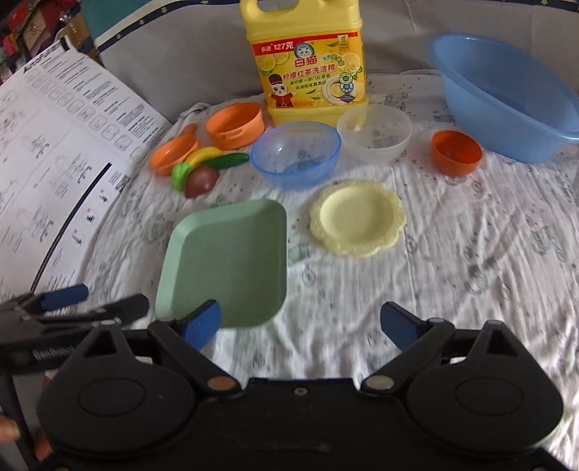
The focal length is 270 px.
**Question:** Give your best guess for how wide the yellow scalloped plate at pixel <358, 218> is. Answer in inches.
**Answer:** 3.9 inches

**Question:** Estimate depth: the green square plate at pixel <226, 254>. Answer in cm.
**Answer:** 27.6 centimetres

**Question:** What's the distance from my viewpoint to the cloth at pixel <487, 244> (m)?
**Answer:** 0.225 metres

